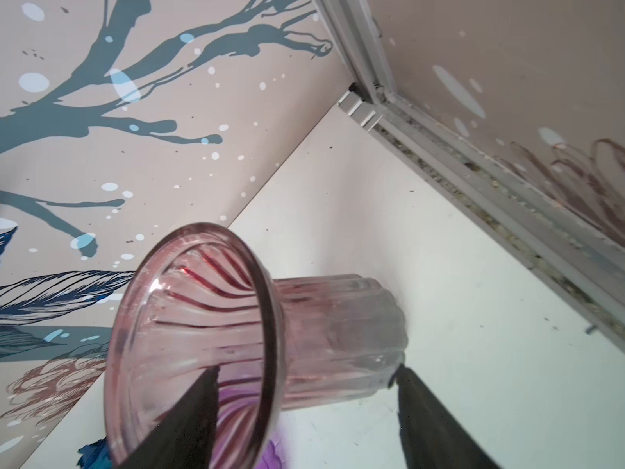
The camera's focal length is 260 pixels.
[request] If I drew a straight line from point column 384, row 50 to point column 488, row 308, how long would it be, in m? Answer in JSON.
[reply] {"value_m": 0.286}
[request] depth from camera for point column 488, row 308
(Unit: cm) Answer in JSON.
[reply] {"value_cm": 23.1}
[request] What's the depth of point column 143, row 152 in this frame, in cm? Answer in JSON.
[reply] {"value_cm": 30.2}
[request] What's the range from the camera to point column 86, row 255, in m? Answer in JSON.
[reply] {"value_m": 0.354}
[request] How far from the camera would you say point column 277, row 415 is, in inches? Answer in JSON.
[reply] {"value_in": 3.4}
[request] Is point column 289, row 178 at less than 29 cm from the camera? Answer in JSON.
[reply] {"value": false}
